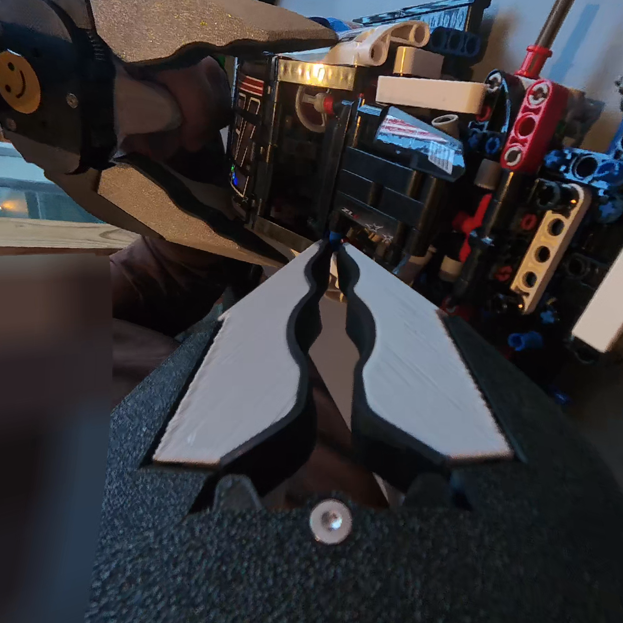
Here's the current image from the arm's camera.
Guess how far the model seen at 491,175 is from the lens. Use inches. 4.0
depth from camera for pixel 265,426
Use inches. 2.8
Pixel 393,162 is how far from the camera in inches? 4.4
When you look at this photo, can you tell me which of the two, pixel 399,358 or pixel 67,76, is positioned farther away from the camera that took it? pixel 67,76
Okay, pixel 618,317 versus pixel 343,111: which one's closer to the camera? pixel 618,317
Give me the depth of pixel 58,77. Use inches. 6.5
